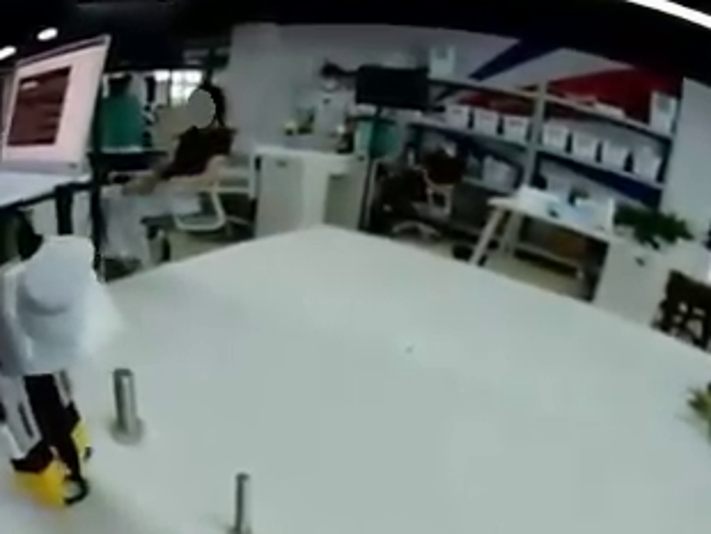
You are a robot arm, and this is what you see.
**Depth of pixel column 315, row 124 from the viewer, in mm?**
Its depth is about 5236 millimeters.

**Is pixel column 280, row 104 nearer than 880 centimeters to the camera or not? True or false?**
true

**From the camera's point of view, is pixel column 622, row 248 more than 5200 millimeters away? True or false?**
false

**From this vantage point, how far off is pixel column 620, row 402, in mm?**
Around 618 millimeters.

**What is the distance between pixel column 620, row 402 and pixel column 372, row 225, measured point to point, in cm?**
About 398.2 centimeters apart.

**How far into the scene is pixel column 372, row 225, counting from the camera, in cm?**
Roughly 455.3 centimeters.

